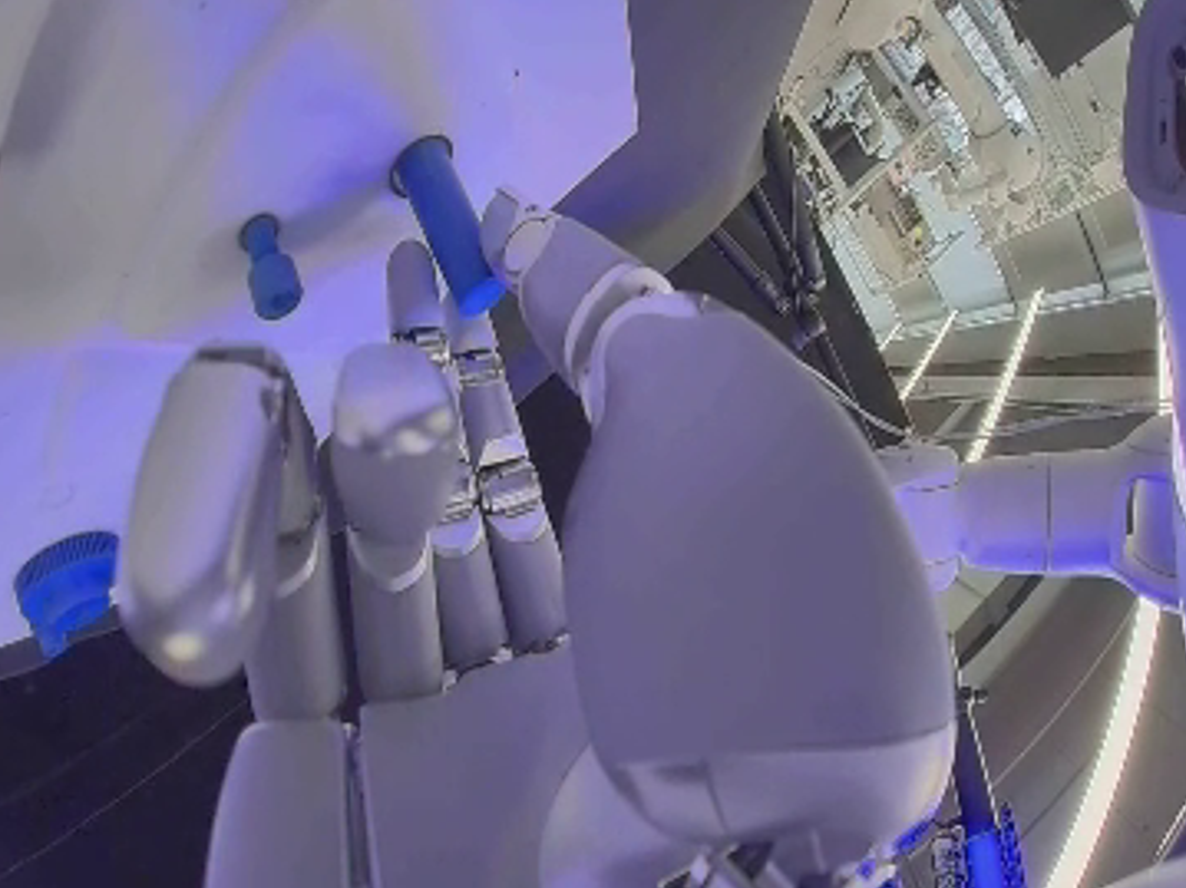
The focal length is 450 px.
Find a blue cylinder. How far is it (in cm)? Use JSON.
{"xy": [424, 173], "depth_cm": 11.6}
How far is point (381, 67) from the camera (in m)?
0.092
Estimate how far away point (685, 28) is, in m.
0.169
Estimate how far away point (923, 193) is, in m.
2.890
